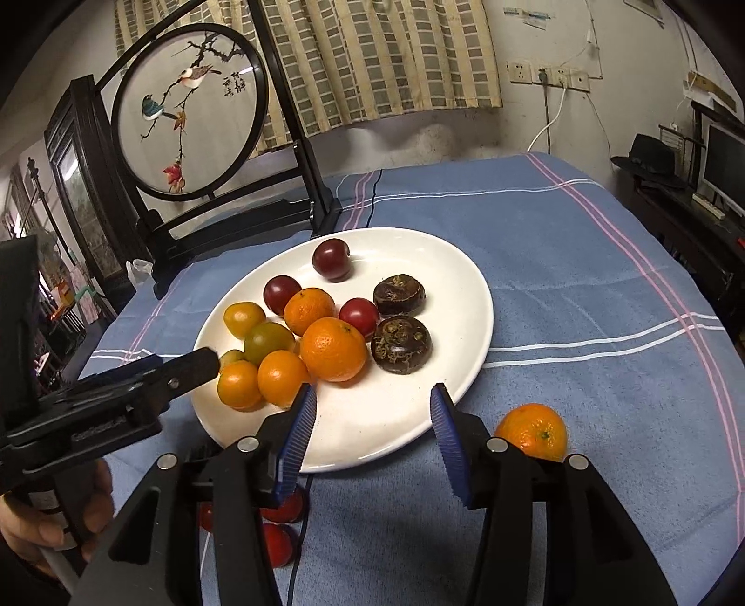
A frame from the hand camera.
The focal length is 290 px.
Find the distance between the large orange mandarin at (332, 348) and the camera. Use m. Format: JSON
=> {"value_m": 0.179}
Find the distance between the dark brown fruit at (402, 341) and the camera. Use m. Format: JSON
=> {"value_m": 0.192}
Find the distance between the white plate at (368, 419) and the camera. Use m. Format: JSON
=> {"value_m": 0.177}
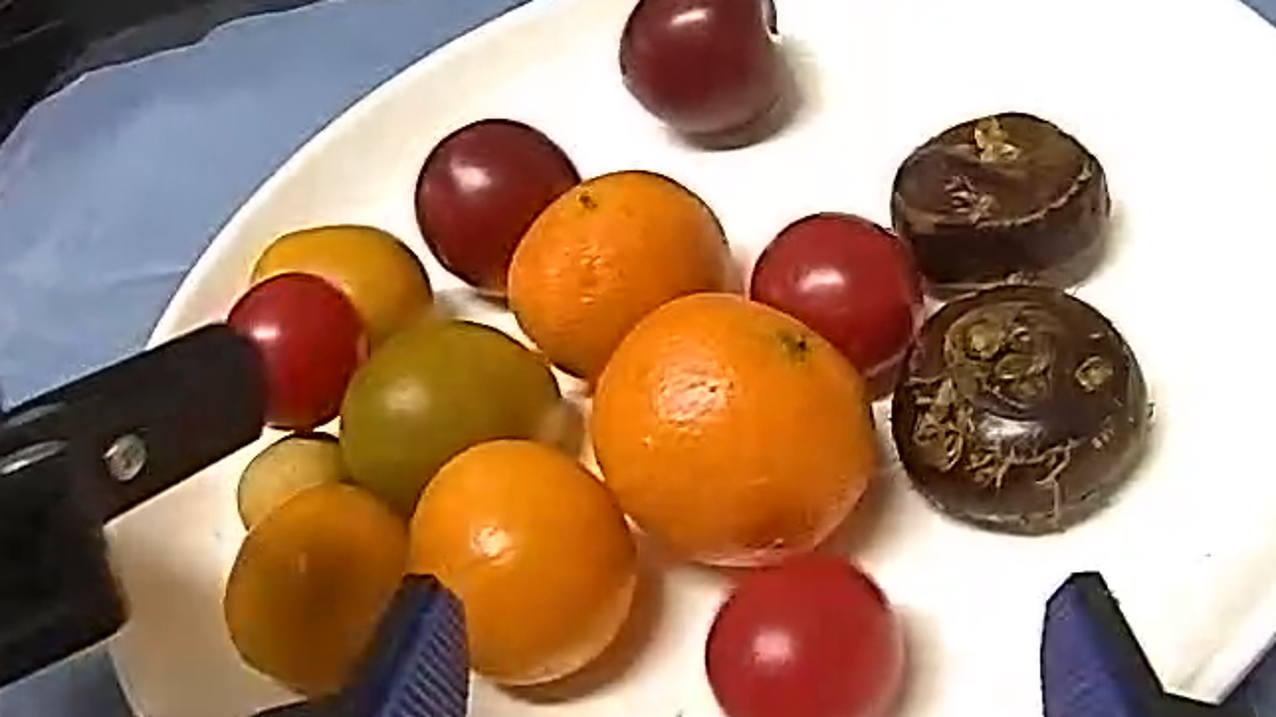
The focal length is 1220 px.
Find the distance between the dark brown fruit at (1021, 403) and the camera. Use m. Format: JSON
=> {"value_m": 0.189}
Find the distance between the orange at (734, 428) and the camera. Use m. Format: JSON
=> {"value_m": 0.181}
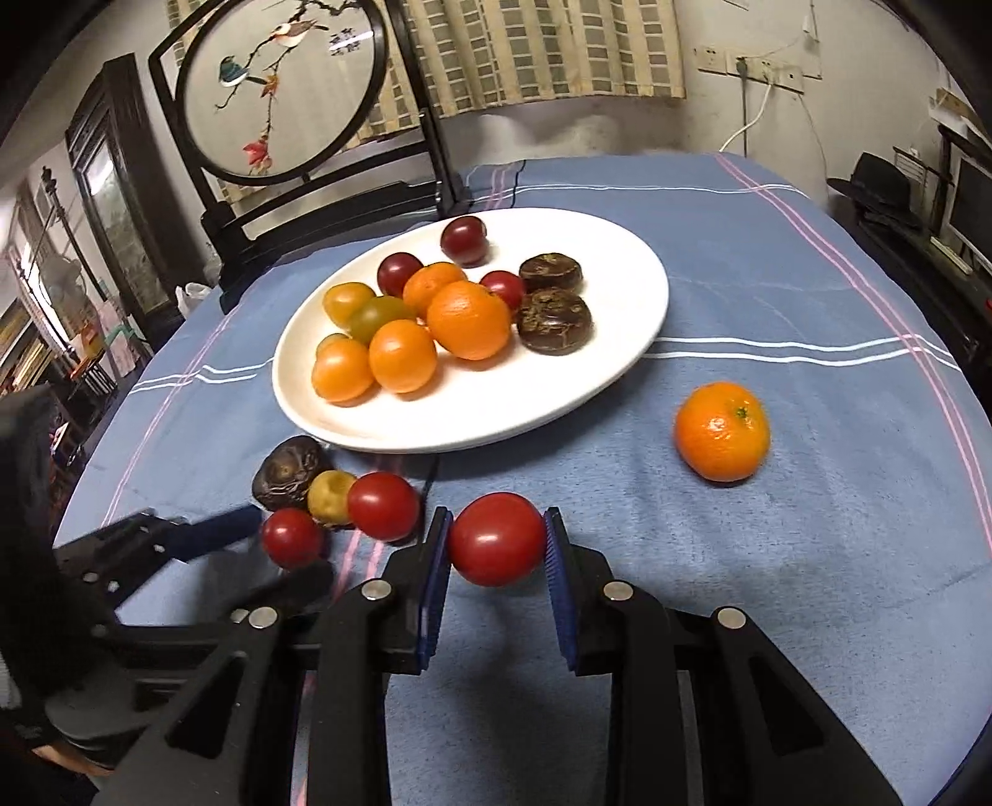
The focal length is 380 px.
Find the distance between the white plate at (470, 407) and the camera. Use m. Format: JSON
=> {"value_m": 0.194}
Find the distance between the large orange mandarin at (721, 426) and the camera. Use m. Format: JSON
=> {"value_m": 0.132}
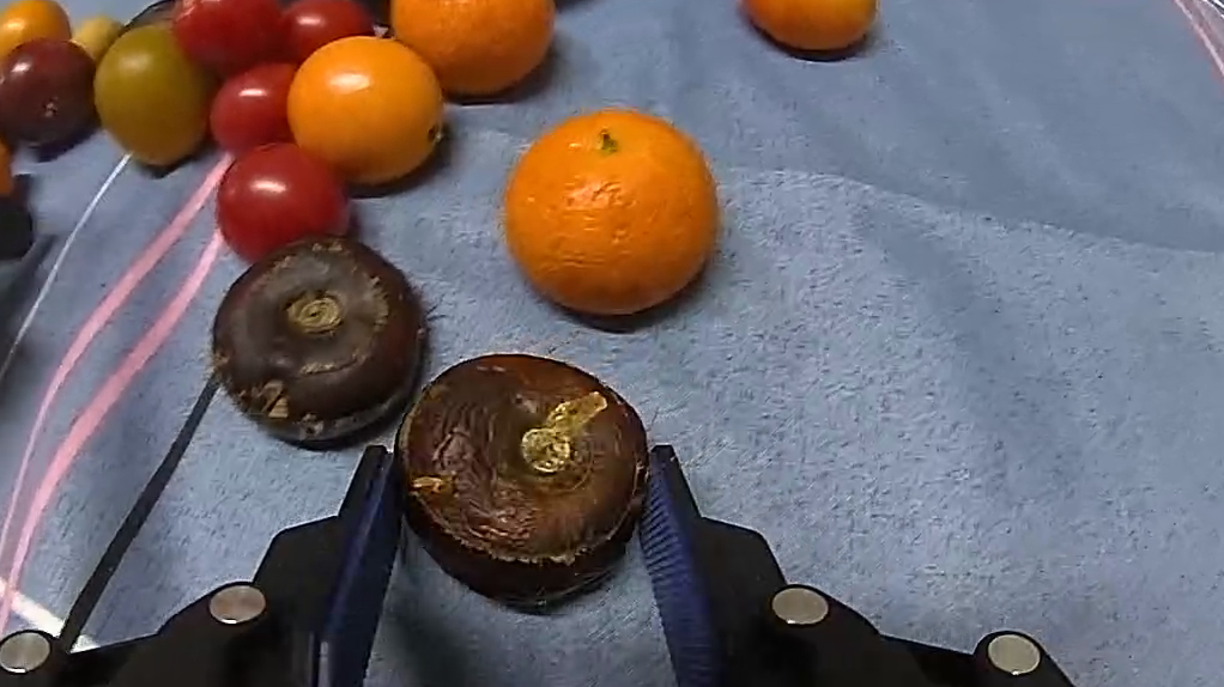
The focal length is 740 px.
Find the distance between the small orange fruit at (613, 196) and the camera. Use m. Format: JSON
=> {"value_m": 0.137}
